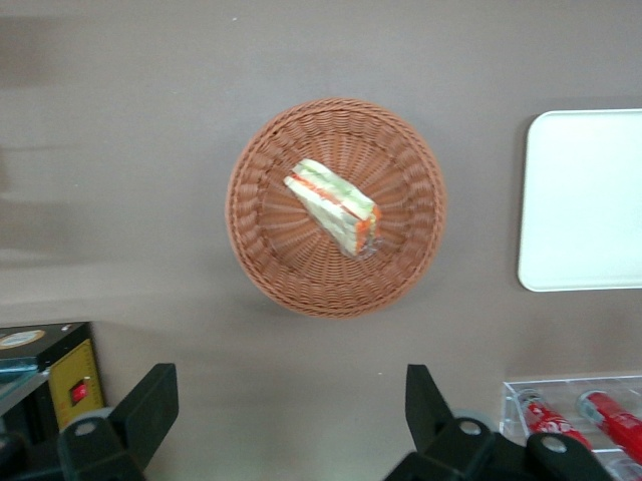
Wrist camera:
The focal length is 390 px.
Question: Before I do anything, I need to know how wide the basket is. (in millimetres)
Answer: Roughly 292 mm

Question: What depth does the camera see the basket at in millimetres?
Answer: Roughly 558 mm

